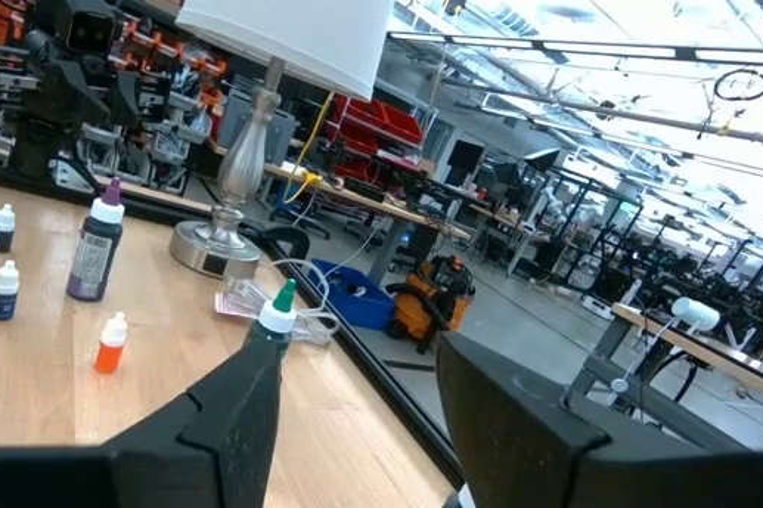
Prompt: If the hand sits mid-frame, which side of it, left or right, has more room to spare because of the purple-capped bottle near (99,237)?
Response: right

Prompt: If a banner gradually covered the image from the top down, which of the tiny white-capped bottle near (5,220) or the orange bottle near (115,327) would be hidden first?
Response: the tiny white-capped bottle

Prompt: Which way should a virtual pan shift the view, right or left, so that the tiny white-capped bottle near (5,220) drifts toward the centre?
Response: left

